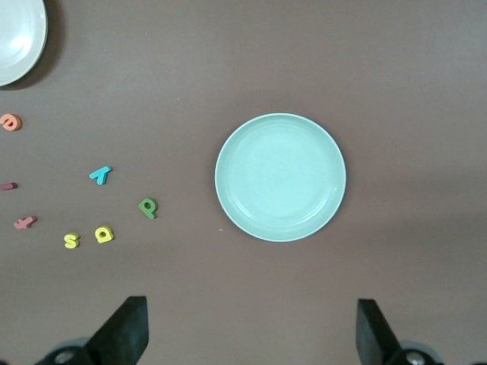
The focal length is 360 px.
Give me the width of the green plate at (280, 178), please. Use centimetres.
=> It measures about 20.0 centimetres.
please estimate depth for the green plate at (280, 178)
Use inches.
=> Maybe 22.0 inches.
